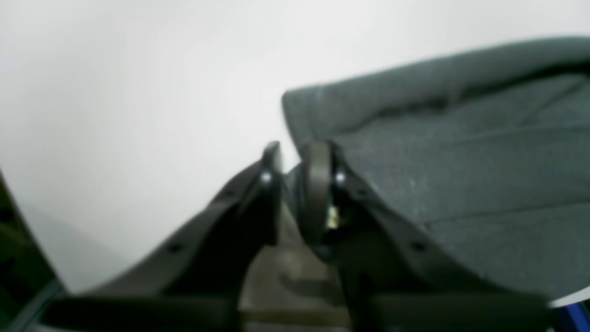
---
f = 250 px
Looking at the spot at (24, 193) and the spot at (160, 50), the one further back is the spot at (24, 193).
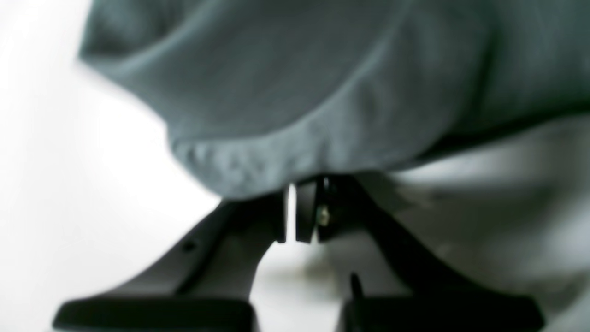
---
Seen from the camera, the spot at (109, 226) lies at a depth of 11.7 centimetres.
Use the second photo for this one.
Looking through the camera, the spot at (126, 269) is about 12.1 centimetres away.
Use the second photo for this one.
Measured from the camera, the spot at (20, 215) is 12.2 centimetres away.
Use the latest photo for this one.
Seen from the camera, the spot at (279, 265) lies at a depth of 11.5 centimetres.
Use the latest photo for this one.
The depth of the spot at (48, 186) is 11.6 centimetres.
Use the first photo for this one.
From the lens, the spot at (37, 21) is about 12.1 centimetres away.
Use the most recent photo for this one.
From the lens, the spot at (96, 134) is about 10.7 centimetres away.
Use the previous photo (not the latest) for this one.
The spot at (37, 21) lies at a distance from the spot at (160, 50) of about 6.3 centimetres.
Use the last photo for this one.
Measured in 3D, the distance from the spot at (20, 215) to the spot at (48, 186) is 2.7 centimetres.
